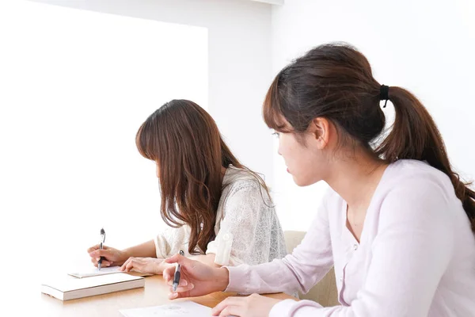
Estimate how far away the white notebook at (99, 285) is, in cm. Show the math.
Edges: (41, 289), (144, 284)
Real span ≈ 28.1 cm
Apparent span = √((144 − 41)² + (289 − 284)²) = 103 px
Focal length ≈ 520 px
Depth = focal length × real span ÷ apparent span = 520 × 28.1 ÷ 103 = 141.9 cm
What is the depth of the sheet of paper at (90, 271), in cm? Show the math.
Edges: (68, 275), (119, 267)
Real span ≈ 17.1 cm
Apparent span = √((119 − 68)² + (275 − 267)²) = 52 px
Depth = focal length × real span ÷ apparent span = 520 × 17.1 ÷ 52 = 171.0 cm
